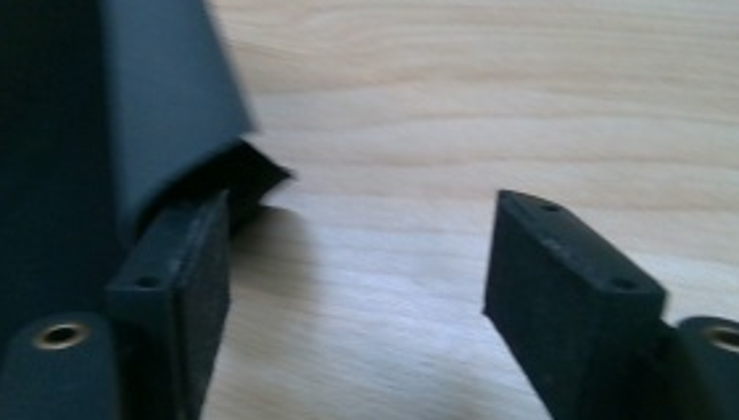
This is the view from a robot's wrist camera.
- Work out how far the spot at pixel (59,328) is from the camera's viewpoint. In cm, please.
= 6.5
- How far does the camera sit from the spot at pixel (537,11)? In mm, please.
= 195
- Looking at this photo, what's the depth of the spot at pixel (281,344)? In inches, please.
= 5.4
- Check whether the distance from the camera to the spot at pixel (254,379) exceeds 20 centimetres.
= no
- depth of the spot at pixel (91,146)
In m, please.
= 0.169
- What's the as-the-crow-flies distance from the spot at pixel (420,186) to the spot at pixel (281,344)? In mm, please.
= 57
